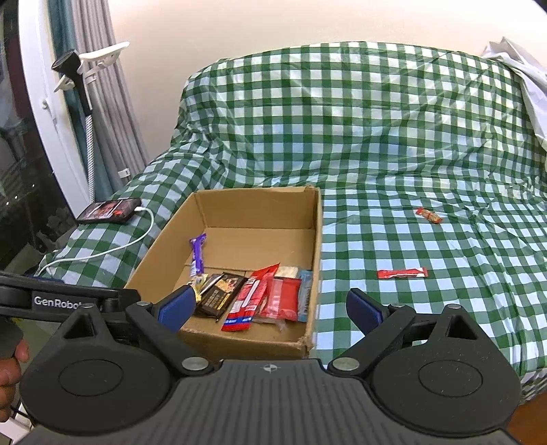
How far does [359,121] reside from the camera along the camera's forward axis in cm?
65.4

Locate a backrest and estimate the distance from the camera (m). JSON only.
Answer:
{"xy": [342, 119], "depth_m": 0.665}

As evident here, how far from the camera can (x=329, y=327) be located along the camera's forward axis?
375 millimetres

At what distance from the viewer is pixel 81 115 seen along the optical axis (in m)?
0.683

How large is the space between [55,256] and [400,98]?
3.018 feet

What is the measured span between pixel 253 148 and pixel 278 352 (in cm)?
63.0

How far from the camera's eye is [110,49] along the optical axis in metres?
0.517

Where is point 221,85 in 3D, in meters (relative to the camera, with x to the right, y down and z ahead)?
(-0.155, -0.447, 0.700)

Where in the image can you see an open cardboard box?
[316,239]

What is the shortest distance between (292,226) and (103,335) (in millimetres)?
499

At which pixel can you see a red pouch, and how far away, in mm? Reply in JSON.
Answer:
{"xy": [281, 297], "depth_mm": 357}

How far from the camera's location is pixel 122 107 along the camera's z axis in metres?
0.874

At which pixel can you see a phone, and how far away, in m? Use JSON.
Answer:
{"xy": [109, 211], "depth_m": 0.446}

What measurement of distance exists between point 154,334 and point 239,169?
2.384 ft

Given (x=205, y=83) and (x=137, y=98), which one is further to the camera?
(x=137, y=98)

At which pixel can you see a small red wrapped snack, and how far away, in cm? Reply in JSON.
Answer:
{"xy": [428, 215], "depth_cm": 54.0}

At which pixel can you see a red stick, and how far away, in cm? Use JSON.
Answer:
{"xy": [402, 272], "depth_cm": 43.2}

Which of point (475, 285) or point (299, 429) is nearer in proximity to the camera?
point (299, 429)

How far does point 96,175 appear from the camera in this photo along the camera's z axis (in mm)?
790

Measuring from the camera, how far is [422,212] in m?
0.556

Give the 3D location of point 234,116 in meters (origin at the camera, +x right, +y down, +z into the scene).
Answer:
(-0.113, -0.344, 0.726)

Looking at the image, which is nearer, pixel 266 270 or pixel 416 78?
pixel 266 270

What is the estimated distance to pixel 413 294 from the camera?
0.389 m
